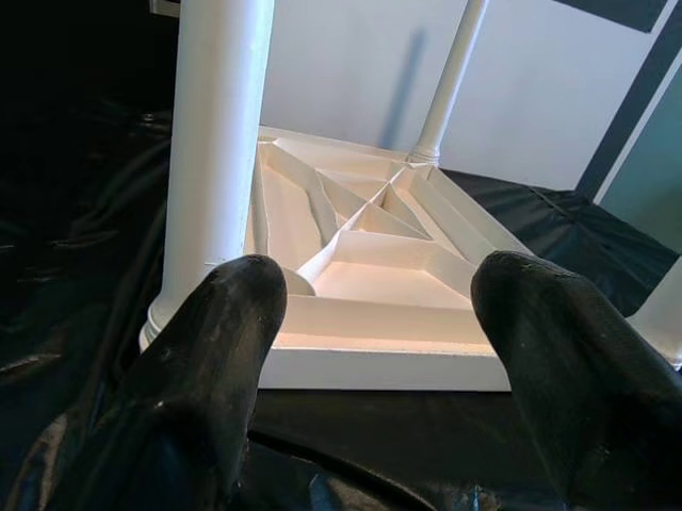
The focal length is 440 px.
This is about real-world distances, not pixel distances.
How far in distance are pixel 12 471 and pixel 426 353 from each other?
0.755 ft

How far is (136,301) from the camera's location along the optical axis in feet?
0.965

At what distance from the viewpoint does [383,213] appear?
481 mm

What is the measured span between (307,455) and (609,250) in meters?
0.641

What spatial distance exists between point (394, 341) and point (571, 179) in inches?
34.93

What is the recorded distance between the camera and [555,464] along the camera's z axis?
0.231ft

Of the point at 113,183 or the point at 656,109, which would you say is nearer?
the point at 113,183

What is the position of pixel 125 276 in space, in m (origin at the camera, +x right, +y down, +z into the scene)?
(-0.163, 0.017, 0.316)

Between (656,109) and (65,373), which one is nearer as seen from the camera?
(65,373)

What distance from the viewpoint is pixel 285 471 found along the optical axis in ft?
0.711

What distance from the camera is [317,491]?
8.39 inches

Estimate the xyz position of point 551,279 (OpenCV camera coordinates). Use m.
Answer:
(0.037, 0.005, 0.077)

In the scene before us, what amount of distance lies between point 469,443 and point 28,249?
0.345m

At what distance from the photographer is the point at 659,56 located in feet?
3.036

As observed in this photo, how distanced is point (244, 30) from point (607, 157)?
1.088 m

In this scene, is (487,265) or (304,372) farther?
(304,372)

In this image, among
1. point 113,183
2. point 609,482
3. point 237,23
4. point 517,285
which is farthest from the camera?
point 113,183

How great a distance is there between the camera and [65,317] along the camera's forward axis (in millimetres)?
268

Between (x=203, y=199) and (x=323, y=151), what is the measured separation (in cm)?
49.3

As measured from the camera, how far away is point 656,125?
40.49 inches

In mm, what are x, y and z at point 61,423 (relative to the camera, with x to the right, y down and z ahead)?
(-138, 82, 206)

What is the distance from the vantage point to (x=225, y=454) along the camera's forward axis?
66 millimetres

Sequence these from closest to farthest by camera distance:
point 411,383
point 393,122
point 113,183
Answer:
point 411,383
point 113,183
point 393,122
